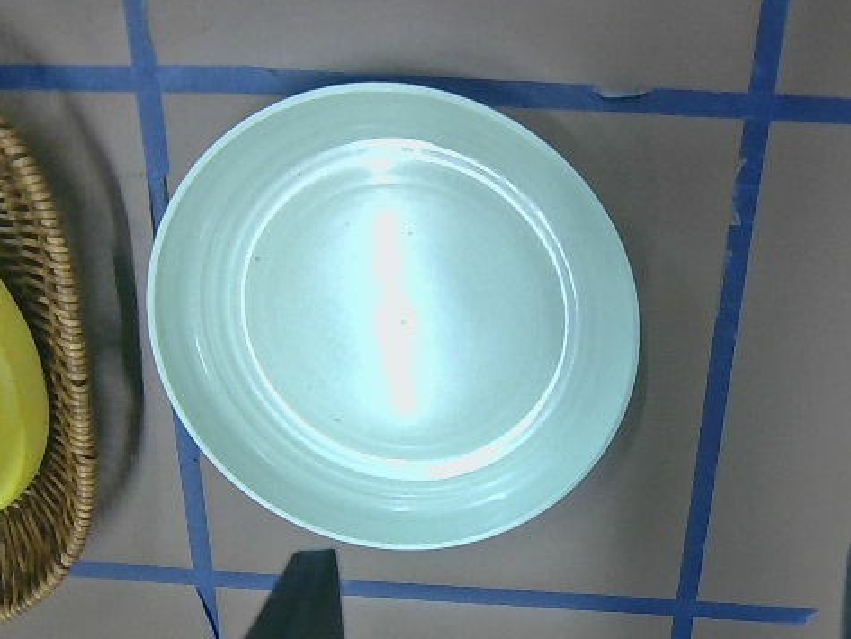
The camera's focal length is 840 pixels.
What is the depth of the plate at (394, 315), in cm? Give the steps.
Real span ~ 19.5 cm
Opposite edges: (157, 237), (628, 394)
Span in pixels = sqrt((628 - 157)**2 + (394 - 237)**2) = 496 px
Depth = focal length * real span / span in pixels = 840 * 19.5 / 496 = 33.0 cm
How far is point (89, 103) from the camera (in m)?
0.331
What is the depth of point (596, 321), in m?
0.341
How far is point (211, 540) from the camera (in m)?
0.409
